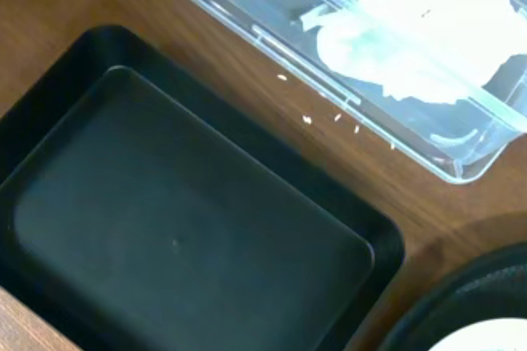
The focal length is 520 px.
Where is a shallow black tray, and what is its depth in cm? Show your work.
Position in the image: (202, 260)
Endpoints: (83, 348), (252, 122)
Apparent span = √((252 − 83)² + (348 − 122)²) = 282 px
Actual span ≈ 19.8 cm
Distance = focal length × actual span / apparent span = 520 × 19.8 / 282 = 36.5 cm
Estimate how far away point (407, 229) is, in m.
0.39
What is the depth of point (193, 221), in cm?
37.9
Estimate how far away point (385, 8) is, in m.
0.40
